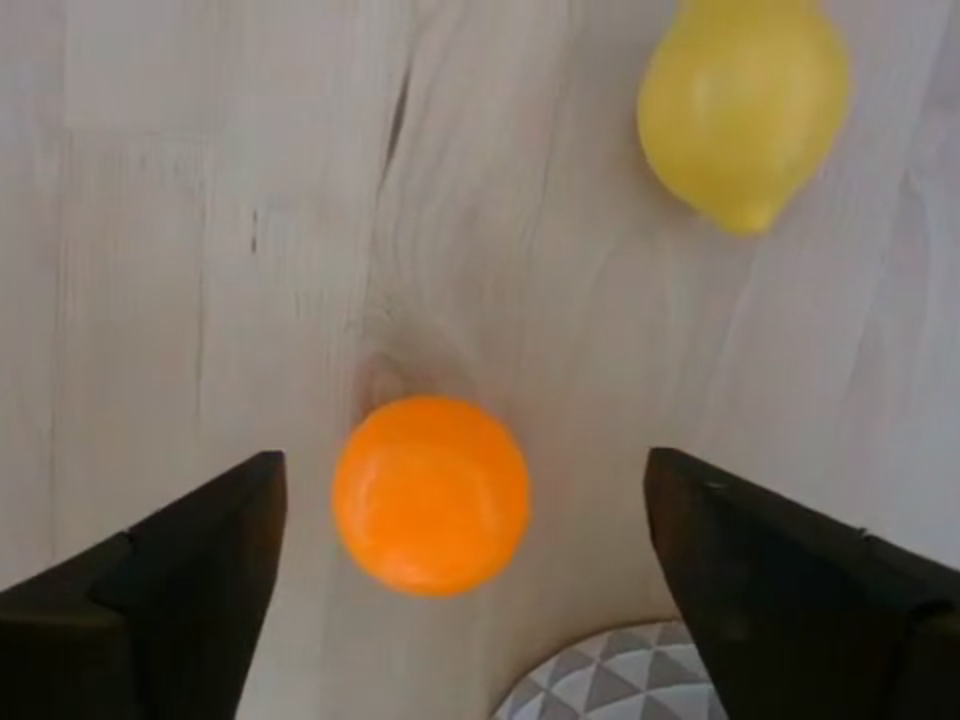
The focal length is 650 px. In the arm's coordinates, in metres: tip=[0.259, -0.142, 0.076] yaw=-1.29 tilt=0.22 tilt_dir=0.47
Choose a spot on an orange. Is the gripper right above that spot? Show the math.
Orange: at (431, 499)
Where the gripper would land: (440, 413)
Error right in the image ≈ -0.003 m
Error up in the image ≈ -0.017 m
Image right, in the arm's axes = (cos(yaw), sin(yaw)) = (cos(-1.29), sin(-1.29)) = (0.277, -0.961)
Image up, in the arm's axes = (-sin(yaw), cos(yaw)) = (0.961, 0.277)
Move = error right × image right + error up × image up = -0.003 × (0.277, -0.961) + (-0.017) × (0.961, 0.277) = (-0.017, -0.002) m
Target = tip + move = (0.259, -0.142) + (-0.017, -0.002) = (0.242, -0.144) m
Distance to move = √((-0.017)² + (-0.002)²) = 0.017 m
Lined up (within 0.02 m)? 0.017 < 0.02, so yes
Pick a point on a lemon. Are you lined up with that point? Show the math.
Lemon: at (747, 83)
Where the gripper would land: (440, 413)
Error right in the image ≈ 0.063 m
Error up in the image ≈ 0.074 m
Image right, in the arm's axes = (cos(yaw), sin(yaw)) = (cos(-1.29), sin(-1.29)) = (0.277, -0.961)
Image up, in the arm's axes = (-sin(yaw), cos(yaw)) = (0.961, 0.277)
Move = error right × image right + error up × image up = 0.063 × (0.277, -0.961) + 0.074 × (0.961, 0.277) = (0.089, -0.040) m
Target = tip + move = (0.259, -0.142) + (0.089, -0.040) = (0.348, -0.182) m
Distance to move = √(0.089² + (-0.040)²) = 0.098 m
Lined up (within 0.02 m)? 0.098 ≥ 0.02, so no
